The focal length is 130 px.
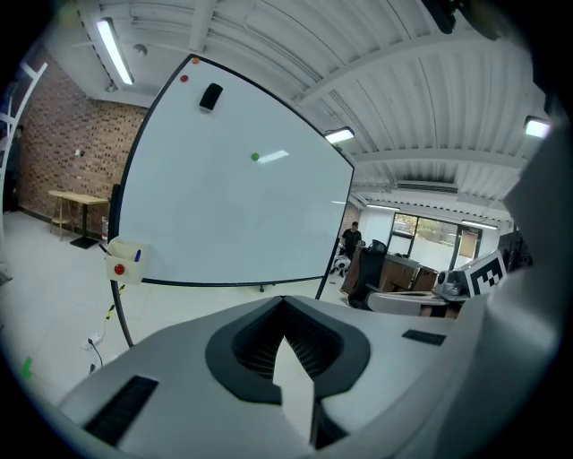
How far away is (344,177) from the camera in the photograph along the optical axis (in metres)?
0.928

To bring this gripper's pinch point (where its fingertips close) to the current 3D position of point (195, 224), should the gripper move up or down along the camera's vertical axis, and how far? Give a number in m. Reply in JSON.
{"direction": "up", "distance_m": 0.064}

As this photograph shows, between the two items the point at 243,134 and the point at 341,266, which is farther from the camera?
the point at 341,266

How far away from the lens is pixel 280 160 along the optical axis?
593mm

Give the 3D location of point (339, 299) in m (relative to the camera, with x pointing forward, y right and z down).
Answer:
(2.493, 1.113, 1.493)

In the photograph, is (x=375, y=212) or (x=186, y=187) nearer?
(x=186, y=187)

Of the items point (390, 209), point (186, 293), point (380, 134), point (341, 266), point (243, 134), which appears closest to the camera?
point (243, 134)

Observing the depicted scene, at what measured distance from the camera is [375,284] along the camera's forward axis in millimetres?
1521

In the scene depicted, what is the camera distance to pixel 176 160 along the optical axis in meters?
0.355

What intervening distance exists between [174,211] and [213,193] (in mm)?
154

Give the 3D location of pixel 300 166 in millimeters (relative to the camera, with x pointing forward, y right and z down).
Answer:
(667, 76, -320)

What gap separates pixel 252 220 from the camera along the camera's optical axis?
1.889 ft

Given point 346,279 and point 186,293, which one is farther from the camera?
point 346,279

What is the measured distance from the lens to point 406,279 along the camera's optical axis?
5.089 ft

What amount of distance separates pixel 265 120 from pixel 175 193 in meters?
0.472

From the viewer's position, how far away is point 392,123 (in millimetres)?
1440

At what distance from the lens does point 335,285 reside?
125.63 inches

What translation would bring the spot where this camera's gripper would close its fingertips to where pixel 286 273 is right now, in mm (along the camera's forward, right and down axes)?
(657, -7, 217)

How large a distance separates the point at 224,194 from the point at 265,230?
24.6cm

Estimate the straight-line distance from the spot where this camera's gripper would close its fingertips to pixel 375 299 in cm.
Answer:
12.4

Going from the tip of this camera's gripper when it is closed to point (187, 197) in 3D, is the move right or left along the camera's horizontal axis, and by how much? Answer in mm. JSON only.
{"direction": "left", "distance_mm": 349}

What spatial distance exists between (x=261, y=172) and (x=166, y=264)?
528 mm

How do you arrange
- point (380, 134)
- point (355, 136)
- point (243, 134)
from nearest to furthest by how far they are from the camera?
1. point (243, 134)
2. point (380, 134)
3. point (355, 136)

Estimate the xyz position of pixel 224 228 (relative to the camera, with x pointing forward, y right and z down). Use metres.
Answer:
(0.509, -0.244, 0.002)

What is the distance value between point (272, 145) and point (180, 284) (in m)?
0.710

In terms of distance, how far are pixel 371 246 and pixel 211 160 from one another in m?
1.699

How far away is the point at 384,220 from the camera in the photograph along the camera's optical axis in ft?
15.329
